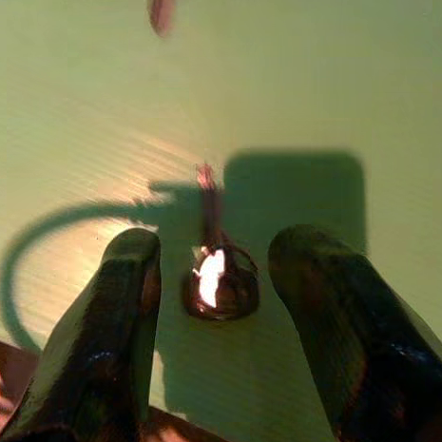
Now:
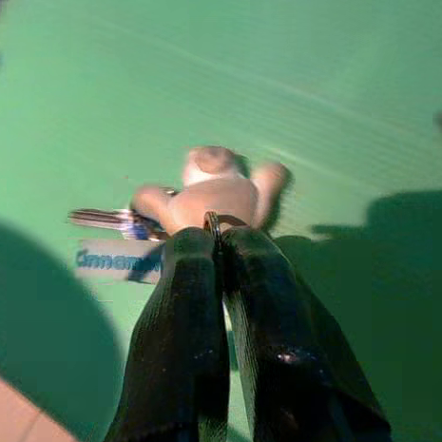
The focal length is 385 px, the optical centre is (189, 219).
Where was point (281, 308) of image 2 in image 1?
on the gripper
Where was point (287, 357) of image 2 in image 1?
on the gripper
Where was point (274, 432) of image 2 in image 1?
on the gripper
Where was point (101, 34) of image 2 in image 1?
out of view
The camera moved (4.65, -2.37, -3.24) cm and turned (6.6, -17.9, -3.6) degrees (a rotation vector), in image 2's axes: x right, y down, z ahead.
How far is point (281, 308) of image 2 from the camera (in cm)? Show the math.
In image 1: it moves with the camera, so can't triangulate
Depth by eye ≈ 6.3 cm
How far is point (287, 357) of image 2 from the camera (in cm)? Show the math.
In image 1: it moves with the camera, so can't triangulate
Depth by eye ≈ 6.0 cm
